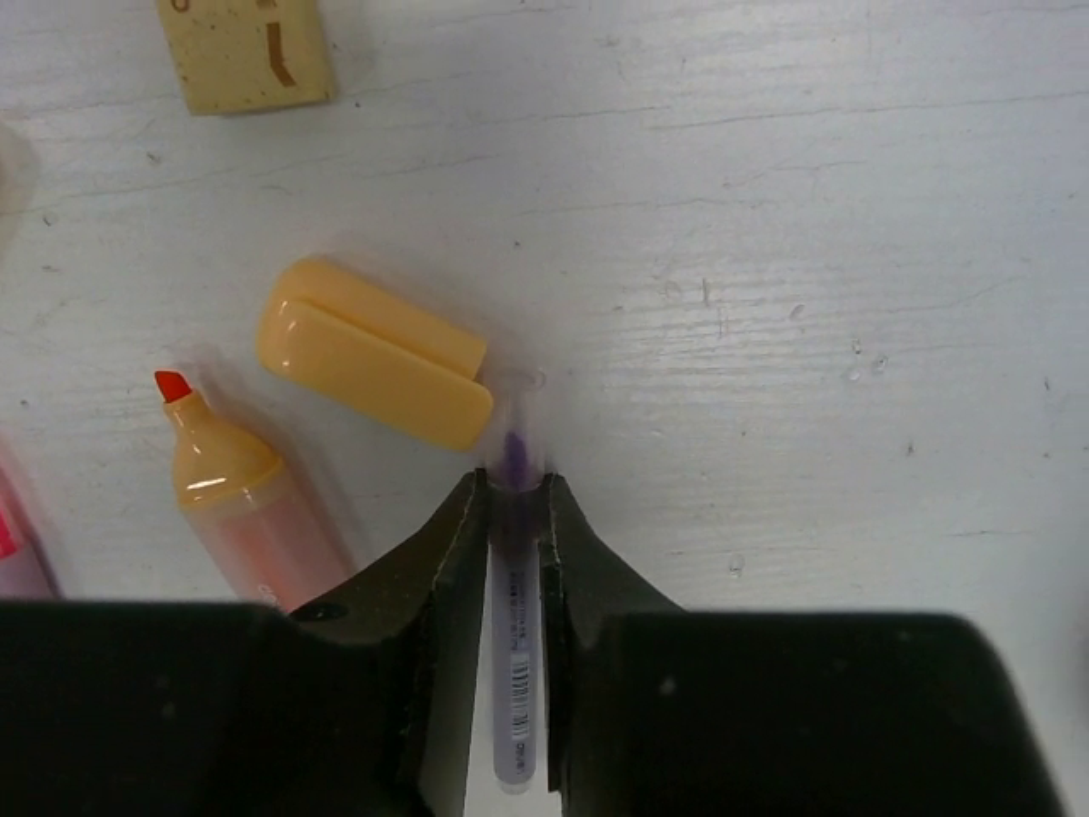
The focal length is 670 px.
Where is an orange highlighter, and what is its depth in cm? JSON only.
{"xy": [240, 497], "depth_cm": 13.5}
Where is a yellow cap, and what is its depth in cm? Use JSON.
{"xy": [337, 336], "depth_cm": 11.8}
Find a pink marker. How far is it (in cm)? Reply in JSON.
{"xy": [24, 579], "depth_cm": 14.9}
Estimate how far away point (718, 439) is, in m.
0.145
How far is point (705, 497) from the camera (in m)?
0.152
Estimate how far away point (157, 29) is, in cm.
11.1
